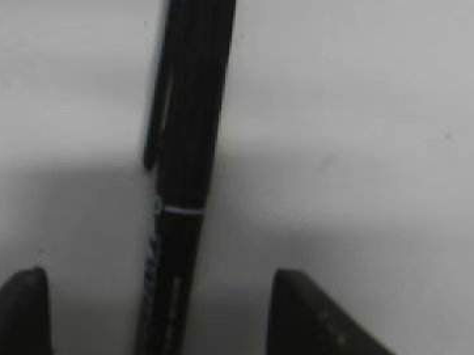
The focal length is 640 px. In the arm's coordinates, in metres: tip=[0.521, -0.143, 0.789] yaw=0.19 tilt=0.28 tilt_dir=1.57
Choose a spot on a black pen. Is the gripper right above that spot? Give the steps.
Black pen: at (183, 208)
Going straight down, the gripper lands at: (154, 308)
Offset right in the image: about 0.006 m
Offset up in the image: about 0.020 m
Image right, in the arm's axes = (cos(yaw), sin(yaw)) = (cos(0.19), sin(0.19)) = (0.982, 0.189)
Image up, in the arm's axes = (-sin(yaw), cos(yaw)) = (-0.189, 0.982)
Move = offset right * image right + offset up * image up = 0.006 * (0.982, 0.189) + 0.020 * (-0.189, 0.982) = (0.002, 0.021) m
New position = tip + move = (0.521, -0.143) + (0.002, 0.021) = (0.523, -0.122) m
Length of the move = sqrt(0.002^2 + 0.021^2) = 0.021 m
Lined up (within 0.02 m)? 0.021 >= 0.02, so no
